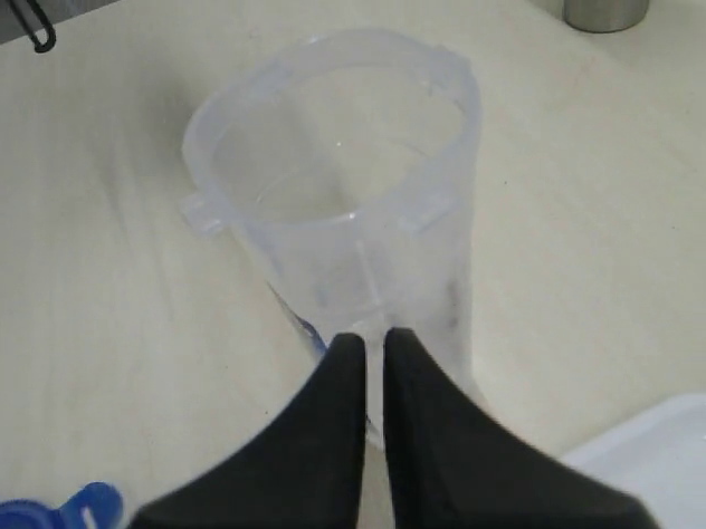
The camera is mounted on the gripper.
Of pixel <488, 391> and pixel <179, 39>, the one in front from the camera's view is pixel <488, 391>.
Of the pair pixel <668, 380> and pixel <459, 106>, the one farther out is pixel <459, 106>.
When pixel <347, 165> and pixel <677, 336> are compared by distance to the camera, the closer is pixel <677, 336>.
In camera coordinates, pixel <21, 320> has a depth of 355 millimetres.
